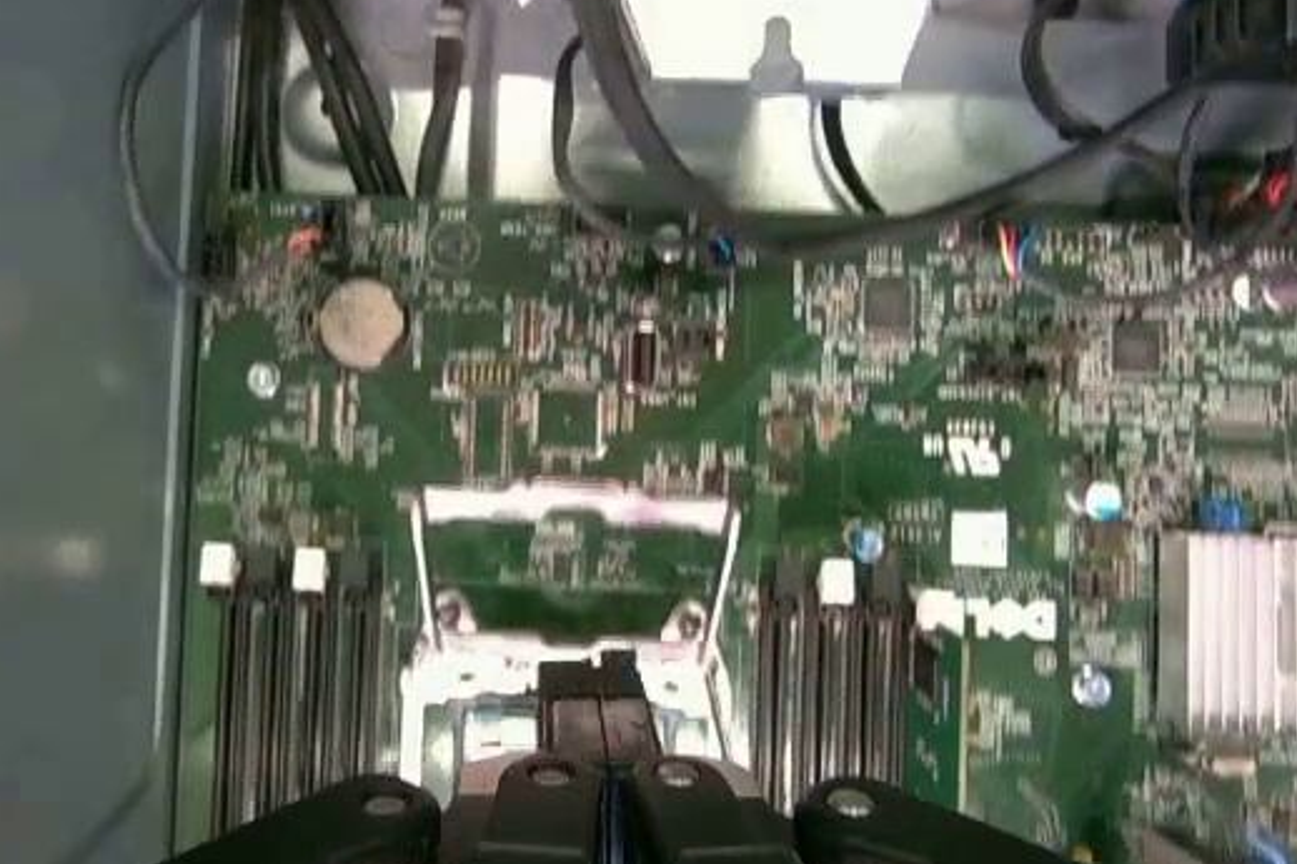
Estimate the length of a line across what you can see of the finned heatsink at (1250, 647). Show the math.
Real size ≈ 4.4 cm
Opposite edges: (1250, 534), (1250, 732)
Apparent size = 732 - 534 = 198 px
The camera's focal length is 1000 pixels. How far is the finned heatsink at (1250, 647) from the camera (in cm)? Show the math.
Depth = focal length · real size / apparent size = 1000 · 4.4 / 198 = 22.2 cm
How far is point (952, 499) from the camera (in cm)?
23.0
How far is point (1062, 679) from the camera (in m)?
0.227
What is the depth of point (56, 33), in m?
0.171
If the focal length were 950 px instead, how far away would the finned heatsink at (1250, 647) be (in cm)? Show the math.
Depth = focal length · real size / apparent size = 950 · 4.4 / 198 = 21.1 cm
